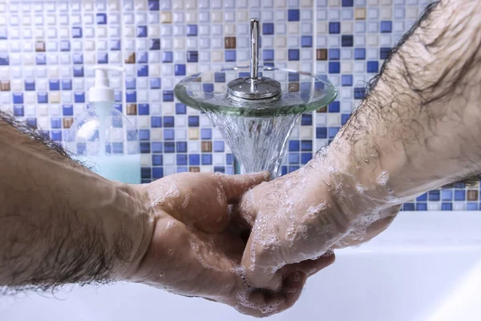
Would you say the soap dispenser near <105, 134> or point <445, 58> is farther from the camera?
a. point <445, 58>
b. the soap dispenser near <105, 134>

b

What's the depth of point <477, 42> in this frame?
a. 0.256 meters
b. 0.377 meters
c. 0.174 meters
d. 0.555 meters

d

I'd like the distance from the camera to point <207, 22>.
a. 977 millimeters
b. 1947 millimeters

a

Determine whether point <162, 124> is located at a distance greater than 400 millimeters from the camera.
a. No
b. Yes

b

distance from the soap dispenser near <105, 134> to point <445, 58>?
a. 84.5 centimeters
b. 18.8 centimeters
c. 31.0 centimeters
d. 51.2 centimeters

d

